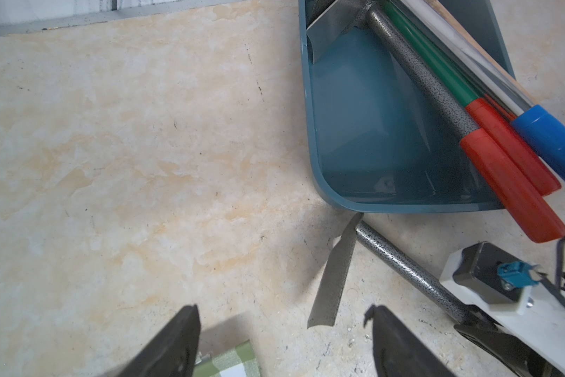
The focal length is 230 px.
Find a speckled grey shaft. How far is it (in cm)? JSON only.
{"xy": [448, 108], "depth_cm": 25.0}
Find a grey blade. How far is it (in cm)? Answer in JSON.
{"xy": [331, 23], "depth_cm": 29.7}
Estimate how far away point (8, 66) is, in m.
0.32
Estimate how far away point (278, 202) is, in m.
0.29
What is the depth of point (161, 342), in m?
0.07
